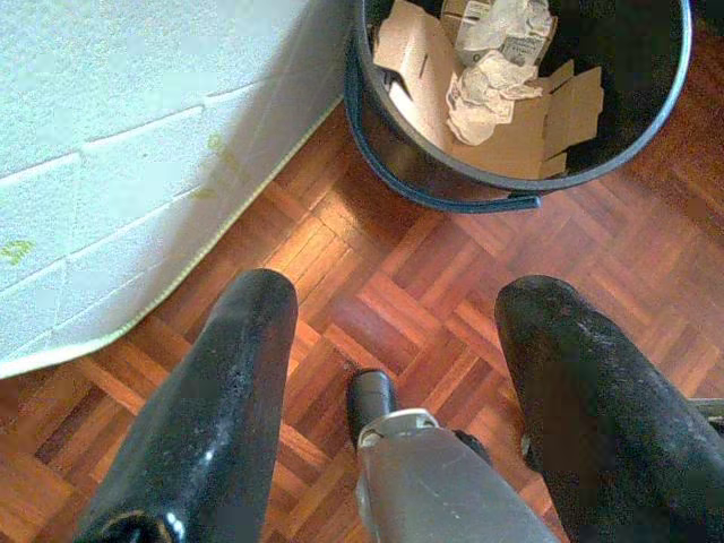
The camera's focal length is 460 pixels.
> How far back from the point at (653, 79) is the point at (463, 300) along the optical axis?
25.2 cm
